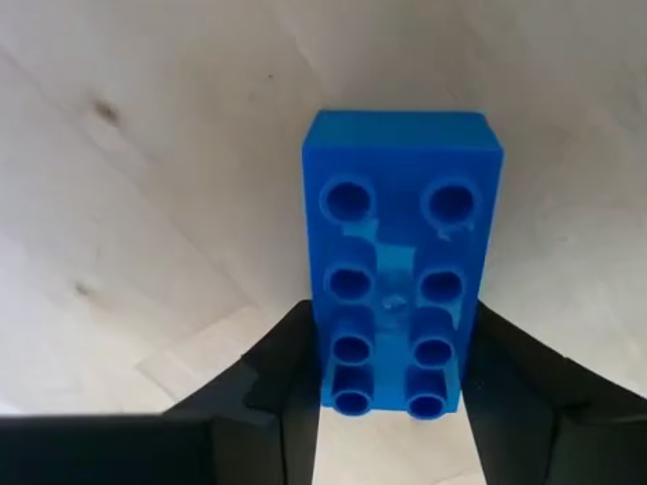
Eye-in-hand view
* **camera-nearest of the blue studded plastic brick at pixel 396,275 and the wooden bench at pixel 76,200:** the blue studded plastic brick
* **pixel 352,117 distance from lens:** 88 millimetres
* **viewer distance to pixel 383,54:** 87 millimetres
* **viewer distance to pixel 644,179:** 91 millimetres
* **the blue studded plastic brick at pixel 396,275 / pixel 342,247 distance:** 12 millimetres
